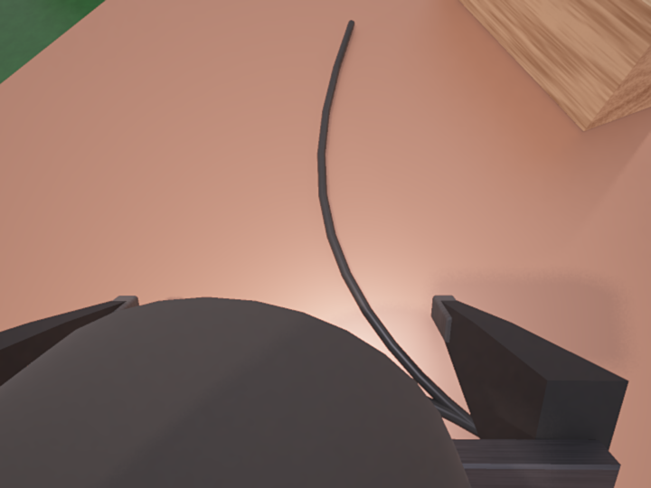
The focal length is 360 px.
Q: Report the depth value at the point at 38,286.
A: 0.156 m
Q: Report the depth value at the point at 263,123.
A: 0.184 m
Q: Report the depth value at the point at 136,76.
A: 0.211 m
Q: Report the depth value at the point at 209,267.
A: 0.151 m
